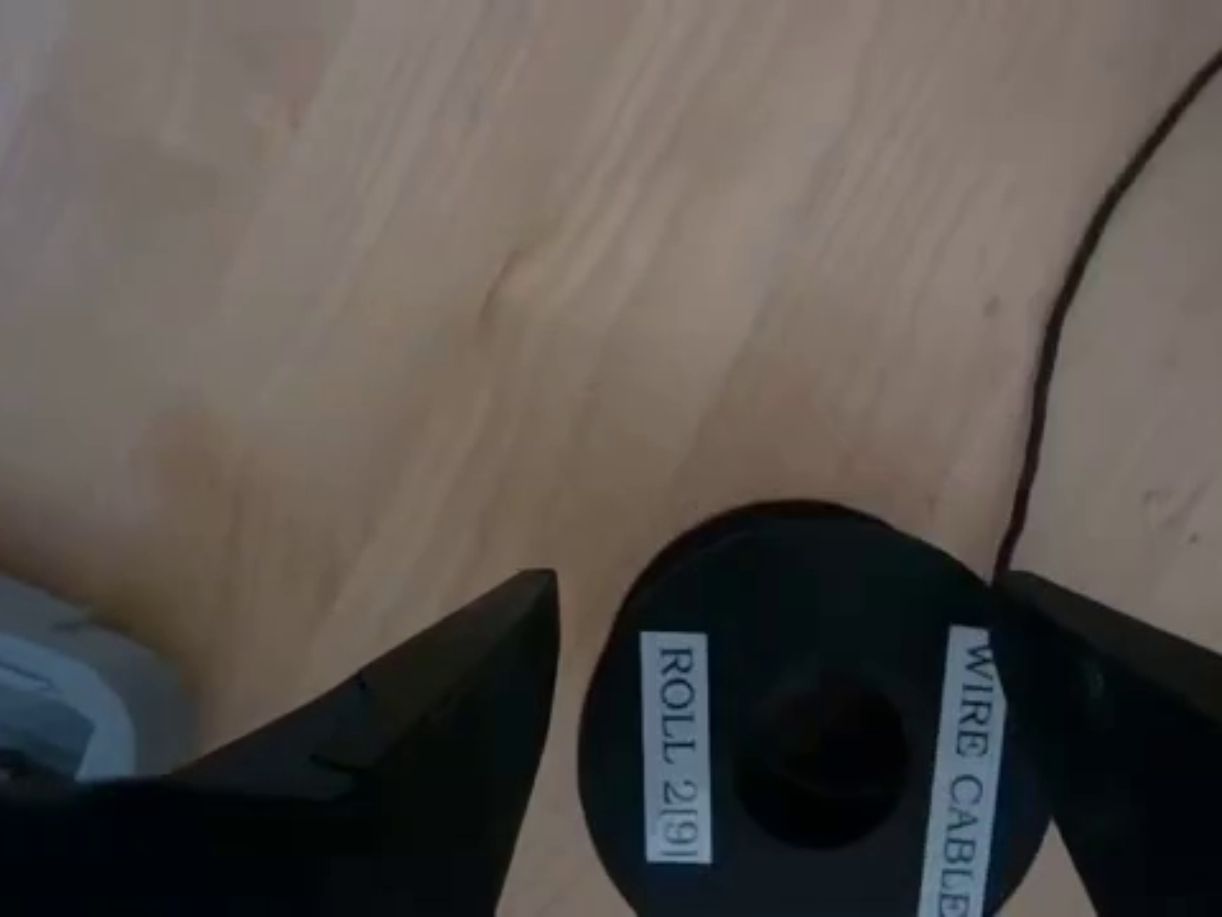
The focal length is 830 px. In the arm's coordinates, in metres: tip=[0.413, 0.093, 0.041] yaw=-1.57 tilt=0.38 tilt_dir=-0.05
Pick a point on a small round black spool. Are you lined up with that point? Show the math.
Small round black spool: at (826, 599)
Spot straight below the gripper: (772, 601)
Gap right in the image ≈ 0.008 m
Gap up in the image ≈ 0.001 m
Image right, in the arm's axes = (cos(yaw), sin(yaw)) = (cos(-1.57), sin(-1.57)) = (0.001, -1.000)
Image up, in the arm's axes = (-sin(yaw), cos(yaw)) = (1.000, 0.001)
Move = gap right × image right + gap up × image up = 0.008 × (0.001, -1.000) + 0.001 × (1.000, 0.001) = (0.001, -0.008) m
New position = tip + move = (0.413, 0.093) + (0.001, -0.008) = (0.414, 0.085) m
Length of the move = √(0.001² + (-0.008)²) = 0.008 m
Lined up (within 0.02 m)? 0.008 < 0.02, so yes
